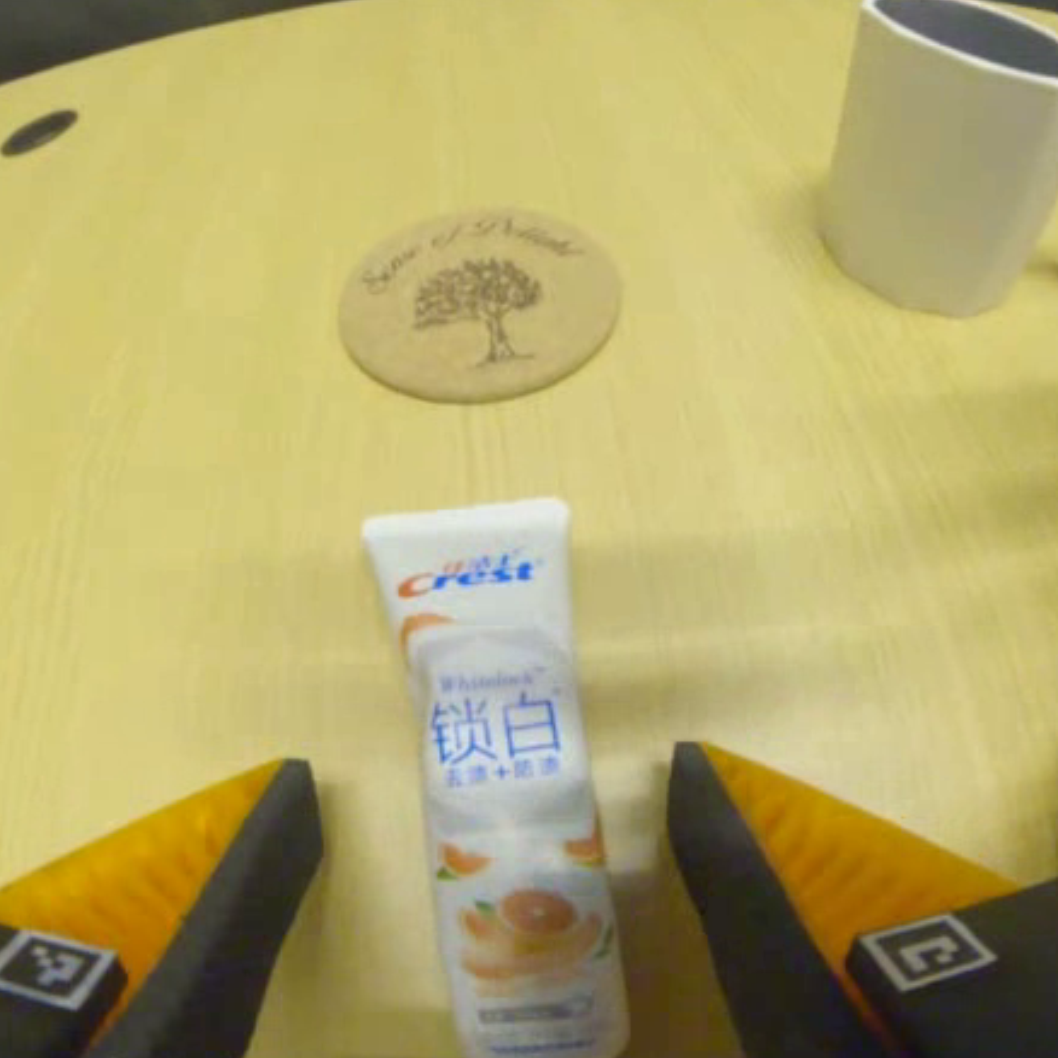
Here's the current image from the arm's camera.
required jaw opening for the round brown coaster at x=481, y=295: 9.1cm
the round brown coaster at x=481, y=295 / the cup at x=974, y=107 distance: 16.8cm
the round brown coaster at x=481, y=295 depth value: 24.4cm
